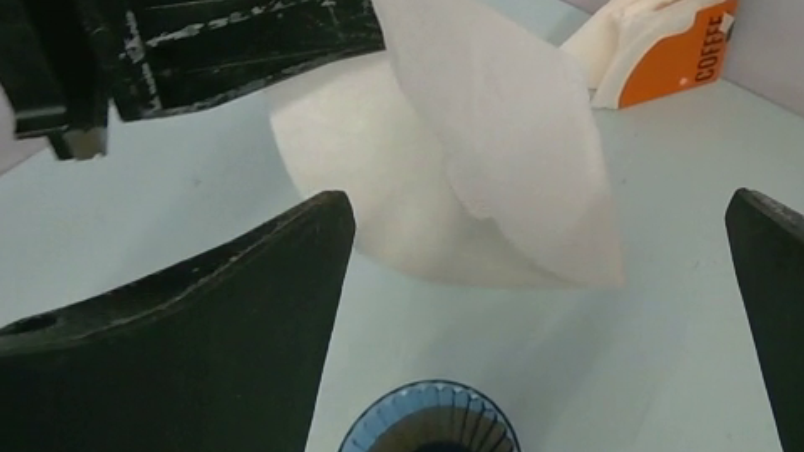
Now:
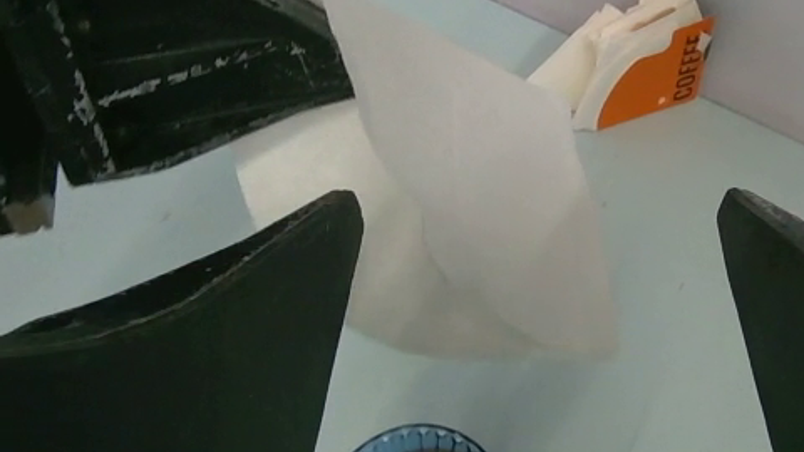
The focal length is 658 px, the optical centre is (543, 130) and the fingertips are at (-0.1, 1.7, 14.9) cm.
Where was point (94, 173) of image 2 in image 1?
[142, 109]
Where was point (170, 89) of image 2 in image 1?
[211, 33]
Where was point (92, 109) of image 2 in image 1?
[142, 49]
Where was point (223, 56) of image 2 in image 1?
[260, 4]
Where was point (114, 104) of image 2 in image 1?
[161, 45]
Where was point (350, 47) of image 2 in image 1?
out of view
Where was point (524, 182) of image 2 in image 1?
[538, 138]
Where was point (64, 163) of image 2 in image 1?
[116, 98]
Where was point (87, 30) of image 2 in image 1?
out of view
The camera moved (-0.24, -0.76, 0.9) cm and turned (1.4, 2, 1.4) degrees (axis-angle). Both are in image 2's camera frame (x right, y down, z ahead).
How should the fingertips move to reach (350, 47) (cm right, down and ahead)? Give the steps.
In image 1: out of view, so can't triangulate
Estimated depth ≈ 17.3 cm
Right of the camera = (x - centre x) × depth / focal length = (350 - 543) × 17.3 / 658 = -5.1 cm
Down from the camera = (y - centre y) × depth / focal length = (47 - 130) × 17.3 / 658 = -2.2 cm
From the fingertips = (right, down, depth) - fingertips = (-5.1, -2.2, 17.3) - (-0.1, 1.7, 14.9) = (-5.0, -3.9, 2.4) cm
Between the fingers? no
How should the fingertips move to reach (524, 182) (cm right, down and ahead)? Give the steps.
In image 1: (538, 138)
Lens distortion: small
Without the rotation = (538, 138) rotated by (-1.4, -2, -1.4) degrees = (515, 155)
Disparity in y = 155 - 182 = -27 px
Pixels from centre = 155 - 130 = 25 px
Depth = (focal length × move down - pixels from centre × move ahead) / disparity = (658 × (-0.76) - 25 × 0.9) / (-27) = (-500.08 - 22.5) / (-27) = -522.58 / (-27) = 19.4 cm
Right of the camera = (x - centre x) × depth / focal length = (524 - 543) × 19.4 / 658 = -0.6 cm
Down from the camera = (y - centre y) × depth / focal length = (182 - 130) × 19.4 / 658 = 1.5 cm
From the fingertips = (right, down, depth) - fingertips = (-0.6, 1.5, 19.4) - (-0.1, 1.7, 14.9) = (-0.5, -0.2, 4.5) cm
Between the fingers? no
